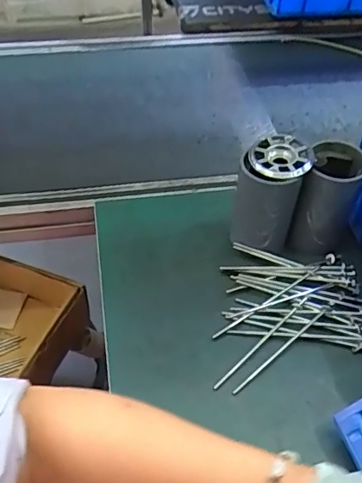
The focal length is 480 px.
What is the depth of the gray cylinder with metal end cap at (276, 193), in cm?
60.5
